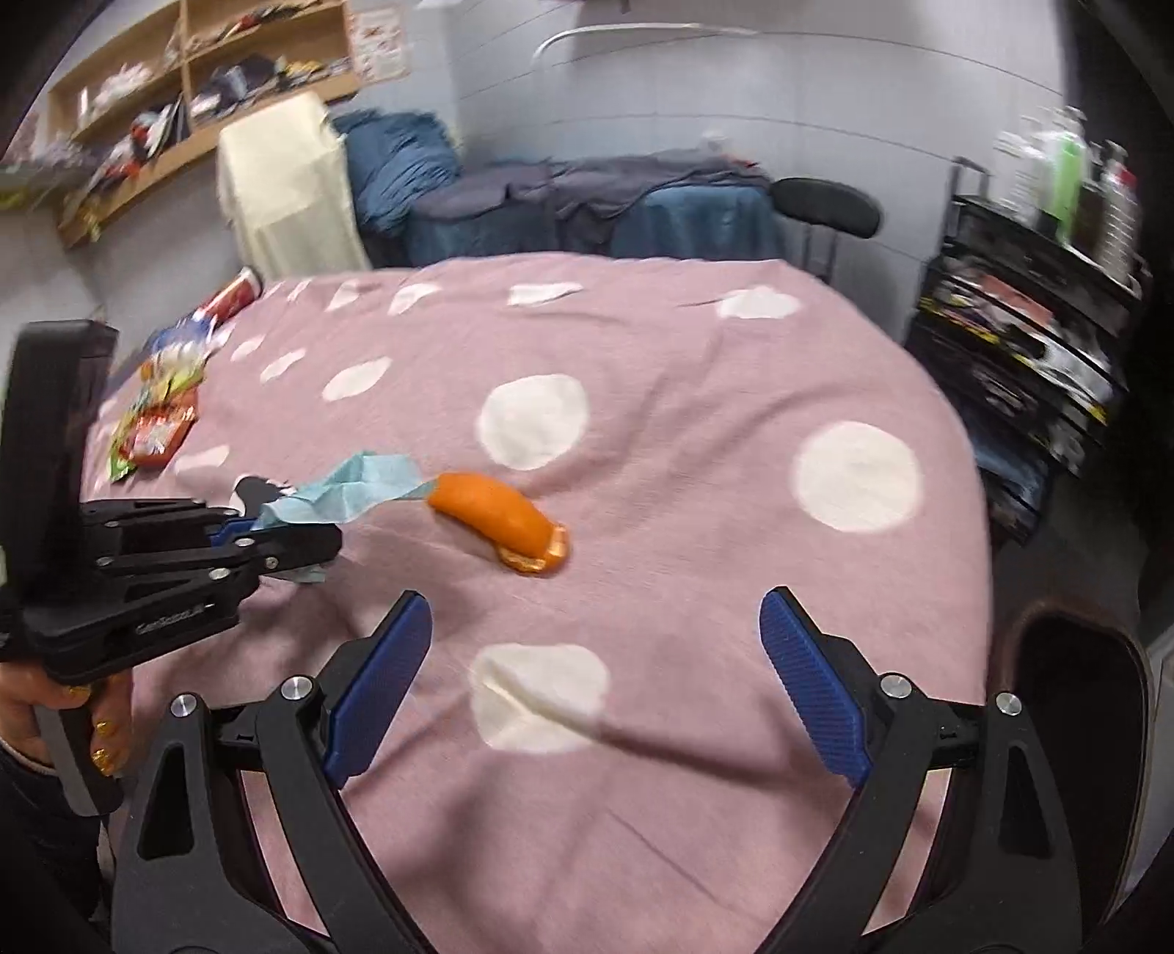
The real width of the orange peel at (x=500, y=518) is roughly 3.2 cm.
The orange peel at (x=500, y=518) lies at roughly 22.9 cm from the camera.
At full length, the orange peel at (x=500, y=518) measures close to 8.3 cm.
